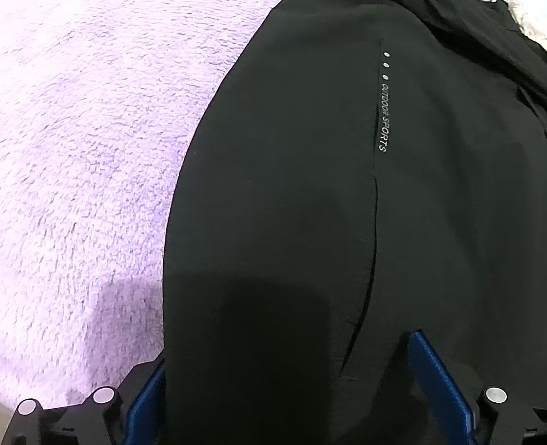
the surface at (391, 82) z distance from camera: 17.0cm.
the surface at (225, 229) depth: 11.3cm.
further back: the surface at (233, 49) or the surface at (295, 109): The surface at (233, 49).
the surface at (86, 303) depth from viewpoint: 16.3cm.
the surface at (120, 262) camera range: 17.4cm.
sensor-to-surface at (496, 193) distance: 15.9cm.
